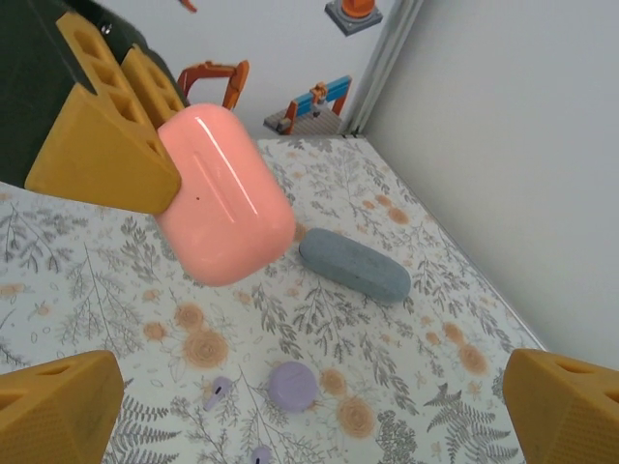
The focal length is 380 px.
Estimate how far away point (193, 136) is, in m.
0.12
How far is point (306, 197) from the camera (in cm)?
62.5
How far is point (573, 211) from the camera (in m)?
0.55
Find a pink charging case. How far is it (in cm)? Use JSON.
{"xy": [226, 226], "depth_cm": 12.3}
